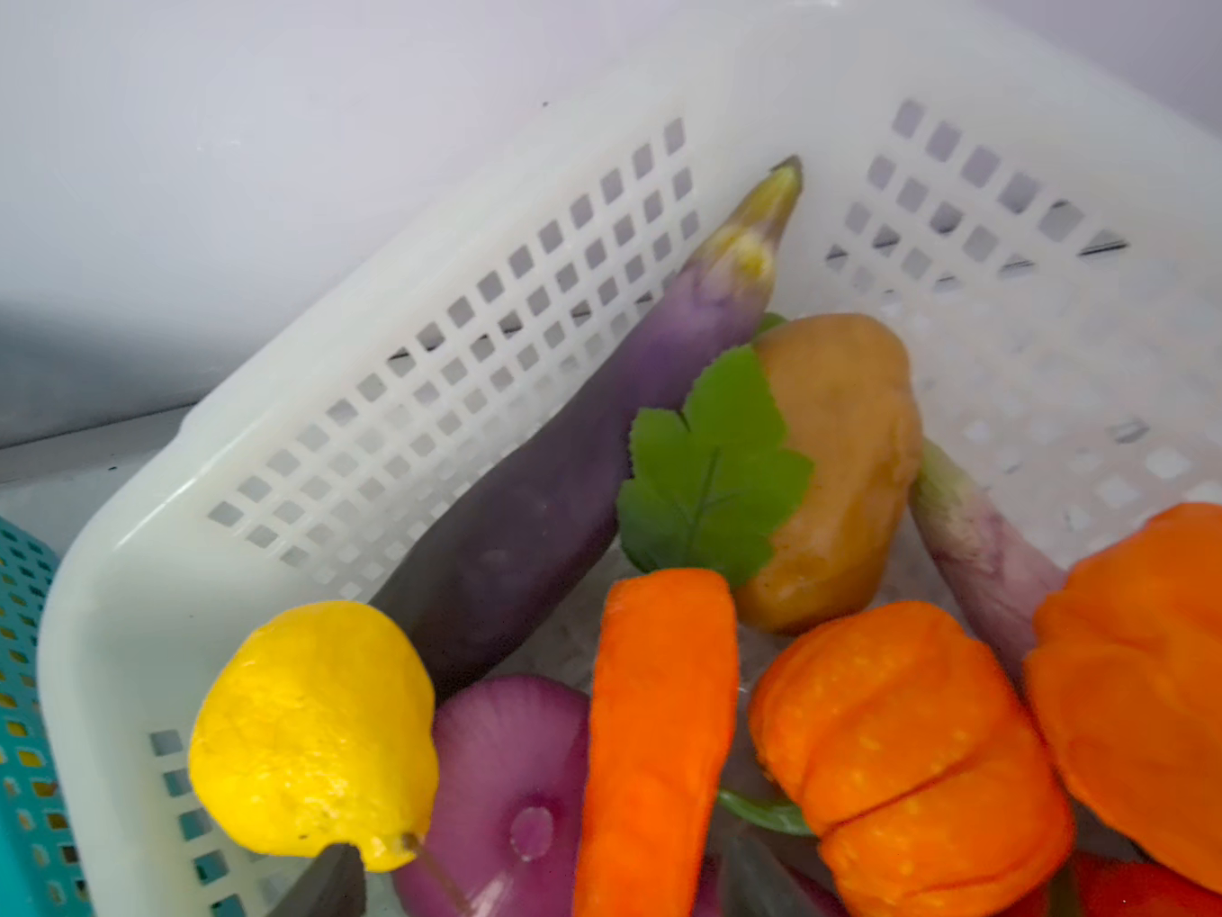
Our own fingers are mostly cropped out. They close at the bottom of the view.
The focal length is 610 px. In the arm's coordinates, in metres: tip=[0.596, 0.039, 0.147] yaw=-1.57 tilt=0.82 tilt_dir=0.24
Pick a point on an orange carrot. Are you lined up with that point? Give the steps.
Orange carrot: pixel (651, 748)
Going straight down, the gripper lands at: (582, 824)
Gap right in the picture ≈ 0.017 m
Gap up in the picture ≈ 0.016 m
Picture right, in the arm's axes = (cos(yaw), sin(yaw)) = (cos(-1.57), sin(-1.57)) = (0.001, -1.000)
Picture up, in the arm's axes = (-sin(yaw), cos(yaw)) = (1.000, 0.001)
Move = gap right × picture right + gap up × picture up = 0.017 × (0.001, -1.000) + 0.016 × (1.000, 0.001) = (0.016, -0.017) m
Target = tip + move = (0.596, 0.039) + (0.016, -0.017) = (0.612, 0.022) m
Distance to move = √(0.016² + (-0.017)²) = 0.023 m
Lined up (within 0.02 m)? 0.023 ≥ 0.02, so no
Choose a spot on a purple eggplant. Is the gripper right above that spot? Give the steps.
Purple eggplant: pixel (577, 448)
Going straight down, the gripper lands at: (582, 824)
Gap right in the picture ≈ 0.000 m
Gap up in the picture ≈ 0.095 m
Picture right, in the arm's axes = (cos(yaw), sin(yaw)) = (cos(-1.57), sin(-1.57)) = (0.001, -1.000)
Picture up, in the arm's axes = (-sin(yaw), cos(yaw)) = (1.000, 0.001)
Move = gap right × picture right + gap up × picture up = 0.000 × (0.001, -1.000) + 0.095 × (1.000, 0.001) = (0.095, 0.000) m
Target = tip + move = (0.596, 0.039) + (0.095, 0.000) = (0.691, 0.039) m
Distance to move = √(0.095² + 0.000²) = 0.095 m
Lined up (within 0.02 m)? 0.095 ≥ 0.02, so no
